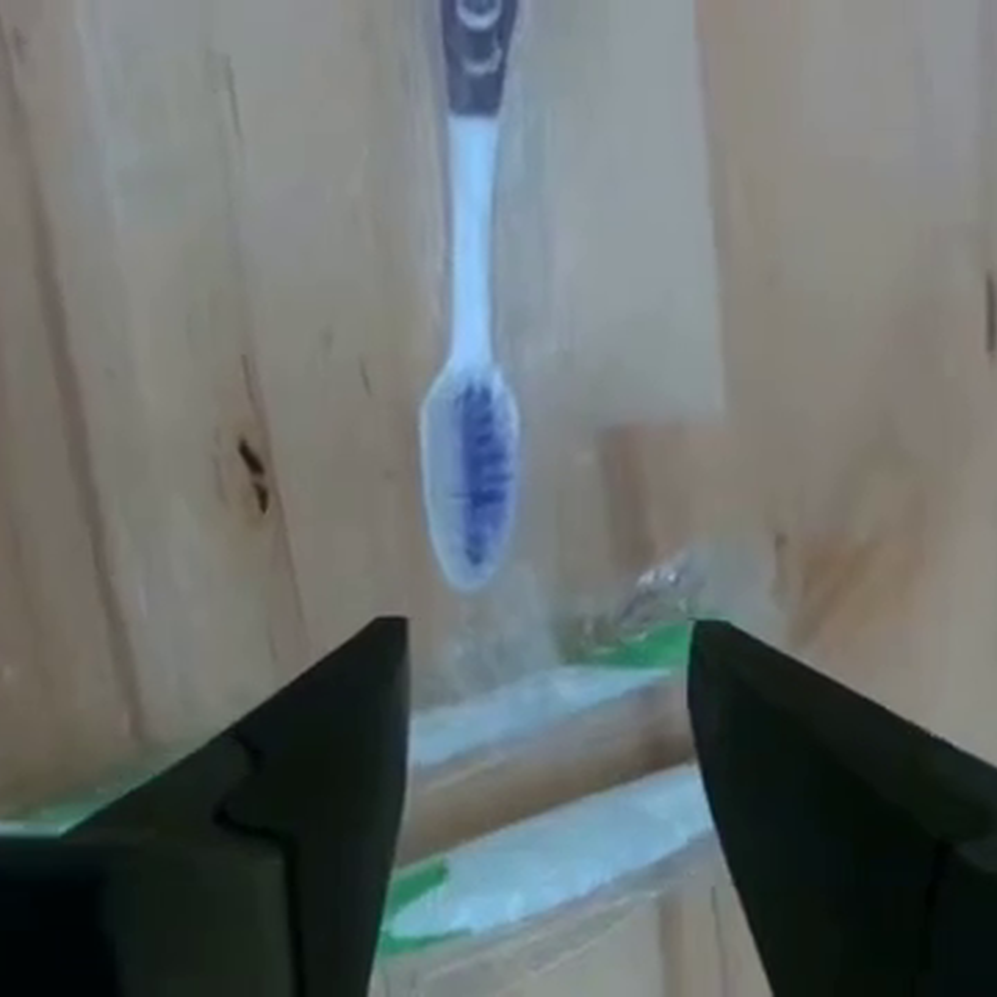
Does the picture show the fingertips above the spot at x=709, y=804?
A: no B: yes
B
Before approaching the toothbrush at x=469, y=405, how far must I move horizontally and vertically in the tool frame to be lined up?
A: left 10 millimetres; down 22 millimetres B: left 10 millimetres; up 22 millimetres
B
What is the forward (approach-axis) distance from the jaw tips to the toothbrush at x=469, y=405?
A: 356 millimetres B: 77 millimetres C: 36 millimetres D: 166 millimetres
C
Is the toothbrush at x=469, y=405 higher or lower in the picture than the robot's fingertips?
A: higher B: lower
A
